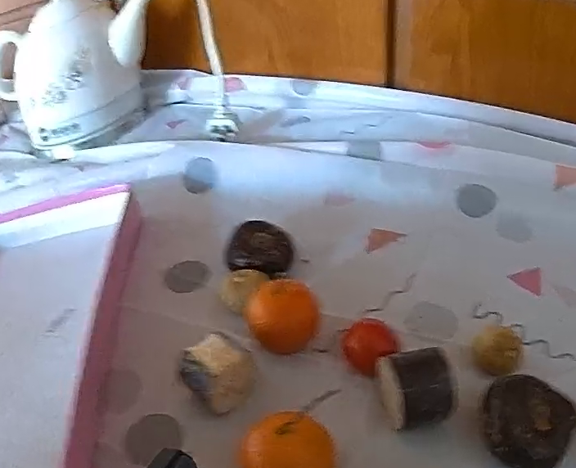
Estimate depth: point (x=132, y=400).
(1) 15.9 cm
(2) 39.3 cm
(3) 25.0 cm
3
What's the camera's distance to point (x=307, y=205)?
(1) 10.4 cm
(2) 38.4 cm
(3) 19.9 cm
2
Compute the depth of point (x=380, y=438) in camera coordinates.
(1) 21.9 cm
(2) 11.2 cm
1
